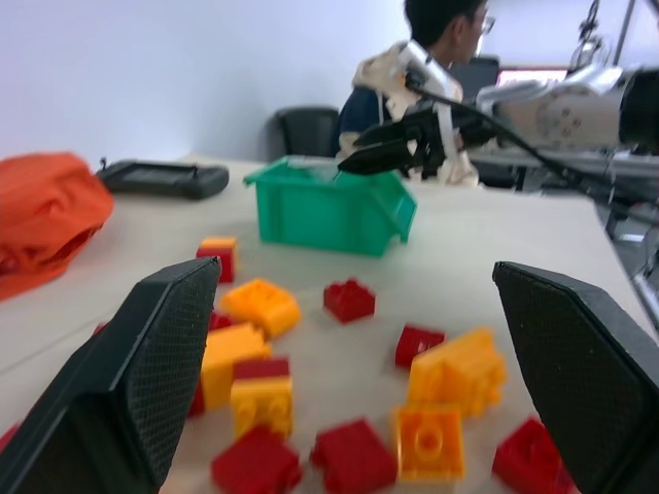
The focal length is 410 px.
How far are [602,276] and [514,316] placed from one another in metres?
0.386

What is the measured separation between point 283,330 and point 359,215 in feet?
0.535

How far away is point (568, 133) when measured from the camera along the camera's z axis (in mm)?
331

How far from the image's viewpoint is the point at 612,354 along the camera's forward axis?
6.3cm

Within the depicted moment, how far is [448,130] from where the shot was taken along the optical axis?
14.05 inches

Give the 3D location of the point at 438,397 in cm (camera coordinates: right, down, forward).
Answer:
(6.2, 8.6, 23.1)

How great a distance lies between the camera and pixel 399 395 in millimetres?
247

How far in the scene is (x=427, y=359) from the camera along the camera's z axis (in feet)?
0.741

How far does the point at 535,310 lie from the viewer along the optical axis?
0.083 meters

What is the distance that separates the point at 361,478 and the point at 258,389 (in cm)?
6.4

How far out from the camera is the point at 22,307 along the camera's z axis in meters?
0.338

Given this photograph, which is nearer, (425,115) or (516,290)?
(516,290)

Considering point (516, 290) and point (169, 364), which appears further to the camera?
point (516, 290)

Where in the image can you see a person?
(444, 32)

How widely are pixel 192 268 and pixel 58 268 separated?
0.381 meters

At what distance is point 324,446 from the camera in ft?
0.638

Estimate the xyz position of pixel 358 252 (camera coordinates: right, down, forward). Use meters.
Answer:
(0.032, 0.005, 0.445)

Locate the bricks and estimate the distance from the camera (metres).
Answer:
[444, 377], 0.227 metres

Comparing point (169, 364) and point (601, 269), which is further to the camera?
point (601, 269)
